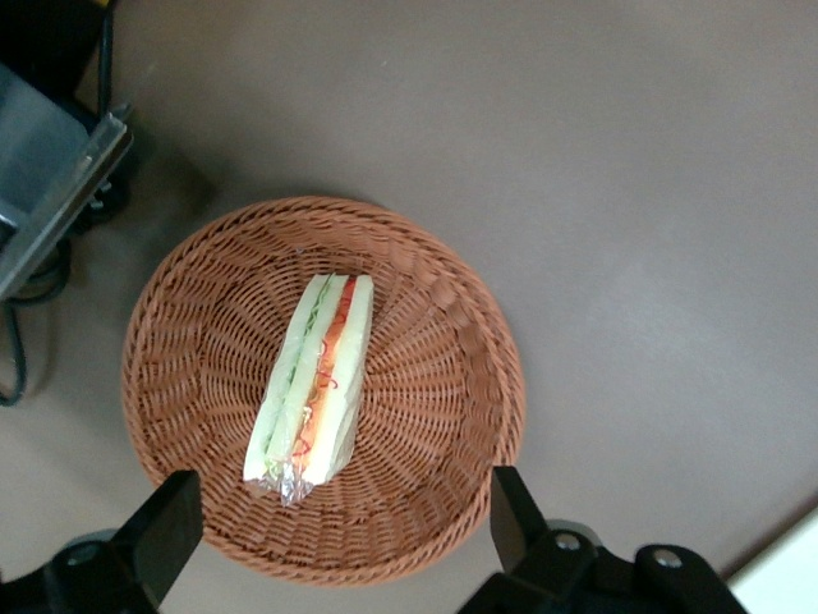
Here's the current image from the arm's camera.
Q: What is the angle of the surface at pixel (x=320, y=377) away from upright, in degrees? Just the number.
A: 46
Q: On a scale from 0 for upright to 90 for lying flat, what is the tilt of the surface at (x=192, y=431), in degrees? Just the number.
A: 31
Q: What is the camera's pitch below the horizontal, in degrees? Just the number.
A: 78
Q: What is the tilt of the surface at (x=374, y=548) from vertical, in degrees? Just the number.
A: 30
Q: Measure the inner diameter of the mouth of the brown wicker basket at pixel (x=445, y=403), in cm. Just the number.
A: 27
